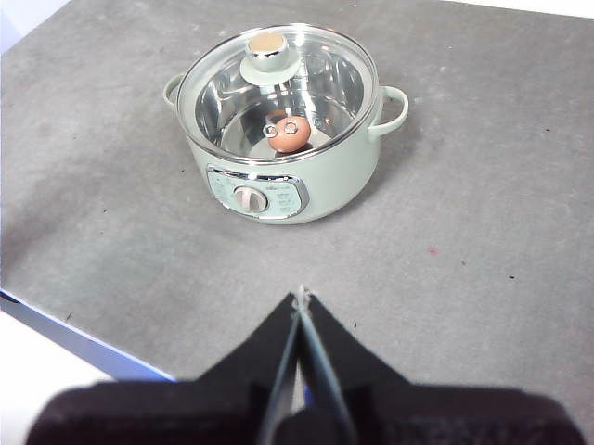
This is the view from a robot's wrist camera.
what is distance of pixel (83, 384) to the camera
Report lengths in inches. 18.1 inches
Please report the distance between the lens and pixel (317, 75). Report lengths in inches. 21.5 inches
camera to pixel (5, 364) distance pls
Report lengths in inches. 19.0 inches
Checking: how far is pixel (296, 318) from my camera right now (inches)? 4.3 inches
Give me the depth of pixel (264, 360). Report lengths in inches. 3.4 inches
